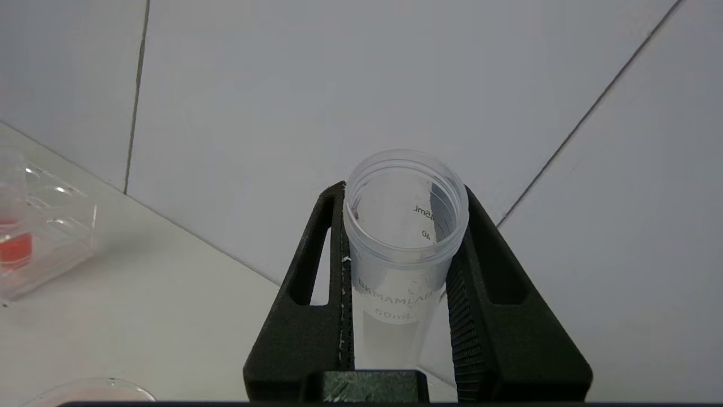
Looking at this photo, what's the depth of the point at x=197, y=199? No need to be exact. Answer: Its depth is about 44 cm.
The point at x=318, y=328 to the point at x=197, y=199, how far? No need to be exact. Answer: Close to 38 cm.
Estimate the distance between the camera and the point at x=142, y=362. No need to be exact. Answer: The depth is 32 cm.
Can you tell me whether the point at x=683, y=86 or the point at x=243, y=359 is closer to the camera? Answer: The point at x=683, y=86 is nearer.
